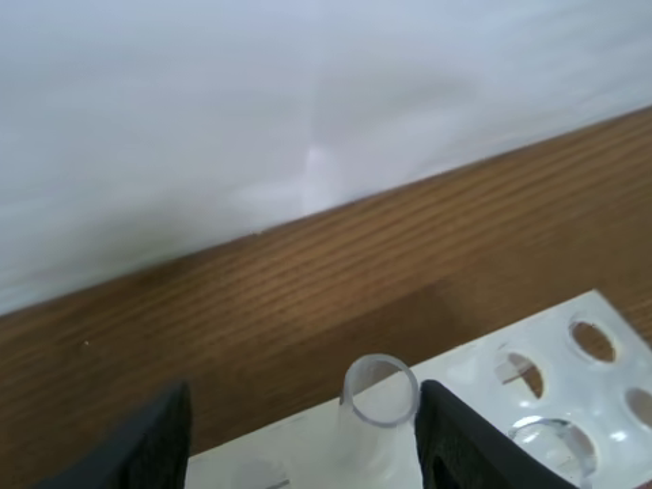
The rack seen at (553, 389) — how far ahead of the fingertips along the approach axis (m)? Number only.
0.036
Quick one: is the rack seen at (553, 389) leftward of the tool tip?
No
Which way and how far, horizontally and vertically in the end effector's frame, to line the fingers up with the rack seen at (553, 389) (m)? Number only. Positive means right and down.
(0.076, 0.025)
